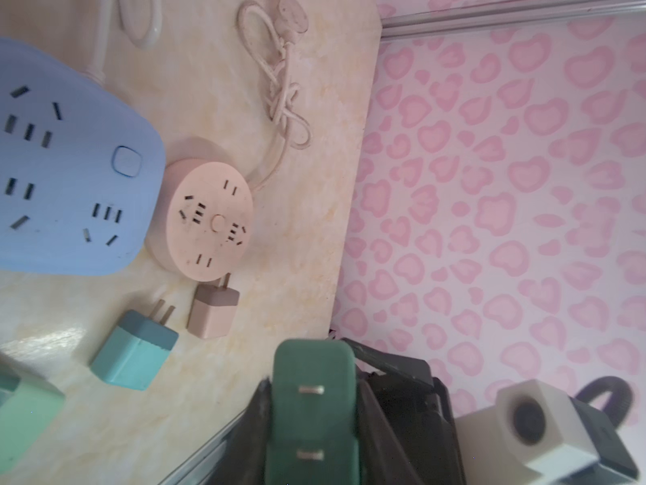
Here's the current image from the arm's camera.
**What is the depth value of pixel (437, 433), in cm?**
18.5

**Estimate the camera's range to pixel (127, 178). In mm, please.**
163

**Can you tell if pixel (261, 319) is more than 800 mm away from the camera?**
no

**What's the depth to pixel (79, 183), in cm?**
14.1

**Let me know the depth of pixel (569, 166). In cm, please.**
56.2

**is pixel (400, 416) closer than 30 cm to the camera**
yes

